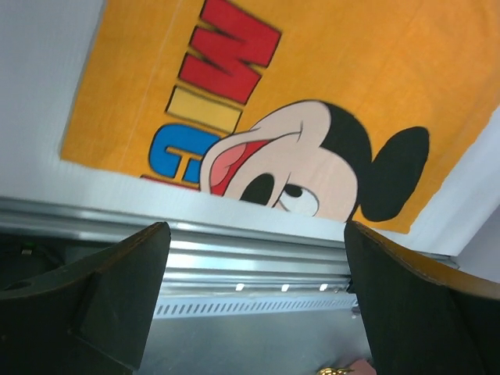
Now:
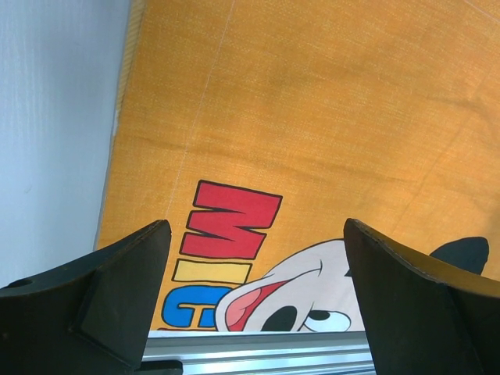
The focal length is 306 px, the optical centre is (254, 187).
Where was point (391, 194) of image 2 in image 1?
[366, 59]
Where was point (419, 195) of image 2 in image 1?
[387, 68]
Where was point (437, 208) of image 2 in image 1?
[398, 88]
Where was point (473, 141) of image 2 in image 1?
[432, 19]
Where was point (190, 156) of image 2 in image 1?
out of view
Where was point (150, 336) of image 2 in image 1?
[131, 188]
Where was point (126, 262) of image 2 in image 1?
on the gripper
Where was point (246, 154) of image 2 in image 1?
out of view
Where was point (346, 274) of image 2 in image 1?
[320, 146]
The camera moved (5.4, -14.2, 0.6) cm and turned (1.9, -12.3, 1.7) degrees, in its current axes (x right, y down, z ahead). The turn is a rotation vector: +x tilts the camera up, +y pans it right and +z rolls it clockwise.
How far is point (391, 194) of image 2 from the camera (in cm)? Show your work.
Match in image 1: (366, 59)
Lens distortion: small
Corrected for the turn = (366, 59) rotated by (-1.9, 12.3, -1.7) degrees = (442, 53)
Shift in y = 53 − 194 = -141 px
Pixels from centre = 53 − 187 = -134 px
Depth = (focal length × move down − pixels from centre × move ahead) / shift = (306 × (-14.2) − (-134) × 0.6) / (-141) = (-4345.2 − (-80.4)) / (-141) = -4264.8 / (-141) = 30.2 cm
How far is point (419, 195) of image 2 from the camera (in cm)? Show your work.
Match in image 1: (387, 68)
Lens distortion: small
Corrected for the turn = (387, 68) rotated by (-1.9, 12.3, -1.7) degrees = (468, 60)
Shift in y = 60 − 195 = -135 px
Pixels from centre = 60 − 187 = -127 px
Depth = (focal length × move down − pixels from centre × move ahead) / shift = (306 × (-14.2) − (-127) × 0.6) / (-135) = (-4345.2 − (-76.2)) / (-135) = -4269 / (-135) = 31.6 cm
